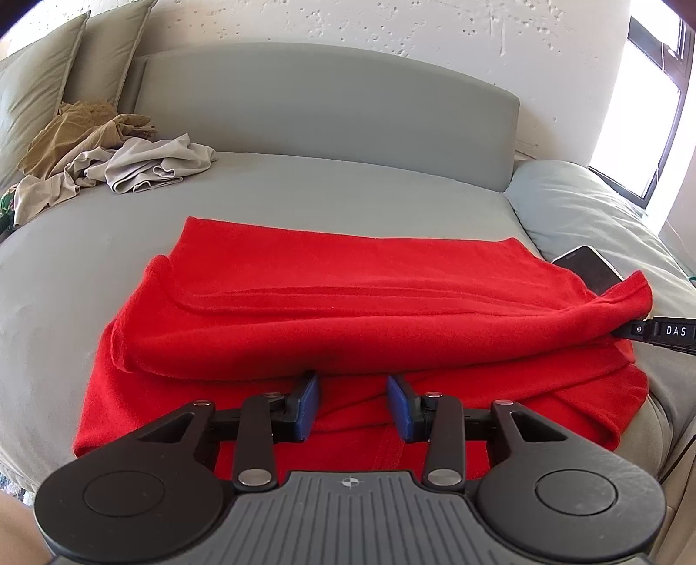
Distance of the grey sofa seat located at 326,195 from the lens?
Answer: 16.1 inches.
Estimate the camera's range to the red garment located at 348,304.
Answer: 7.5 inches.
Work out how far the phone located at 591,272 is from the camera's viewpoint.
Answer: 13.6 inches.
What's the straight distance from the grey backrest located at 326,108 over to point 459,128?
Answer: 10.5 inches.
Using depth, how far is the phone located at 591,272 from the grey sofa seat located at 326,195?
Answer: 14.8 inches.
From this vantage point, how far off is point 459,128?
Answer: 22.0 inches.
In this picture, how far from the camera is point 165,115?
Answer: 20.5 inches.
If I'm looking through this camera, how far away is the grey backrest located at 326,108?
Answer: 21.3 inches.
